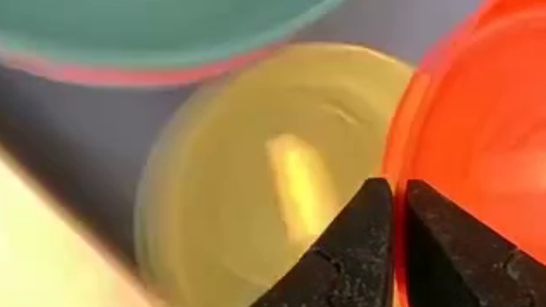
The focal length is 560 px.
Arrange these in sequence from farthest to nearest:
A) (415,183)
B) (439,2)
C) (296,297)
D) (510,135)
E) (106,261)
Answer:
(439,2) > (106,261) > (510,135) > (415,183) > (296,297)

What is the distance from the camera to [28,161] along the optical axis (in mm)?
229

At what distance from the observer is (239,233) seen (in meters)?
0.219

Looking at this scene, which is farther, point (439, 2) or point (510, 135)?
point (439, 2)

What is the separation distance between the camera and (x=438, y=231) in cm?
7.9

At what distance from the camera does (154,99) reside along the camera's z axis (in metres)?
0.238

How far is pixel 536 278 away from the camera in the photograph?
65mm

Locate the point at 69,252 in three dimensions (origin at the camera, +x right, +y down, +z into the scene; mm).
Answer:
(-63, 31, 189)

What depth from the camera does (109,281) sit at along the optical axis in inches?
7.53

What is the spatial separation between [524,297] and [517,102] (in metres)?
0.087

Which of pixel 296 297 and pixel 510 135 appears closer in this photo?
pixel 296 297

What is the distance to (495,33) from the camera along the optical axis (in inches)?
5.04

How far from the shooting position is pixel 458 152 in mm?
134

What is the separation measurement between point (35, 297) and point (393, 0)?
0.180 metres

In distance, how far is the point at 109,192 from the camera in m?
0.235

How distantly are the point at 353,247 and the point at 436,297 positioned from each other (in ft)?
0.048

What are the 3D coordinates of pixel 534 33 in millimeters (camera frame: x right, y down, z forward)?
(65, -30, 130)

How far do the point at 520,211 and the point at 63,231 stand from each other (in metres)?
0.139

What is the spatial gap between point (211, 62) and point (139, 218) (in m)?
0.105

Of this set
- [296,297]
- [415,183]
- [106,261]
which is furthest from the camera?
[106,261]

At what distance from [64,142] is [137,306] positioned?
3.03 inches

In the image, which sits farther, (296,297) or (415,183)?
(415,183)

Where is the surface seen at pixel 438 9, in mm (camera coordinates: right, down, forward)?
(77, -67, 249)
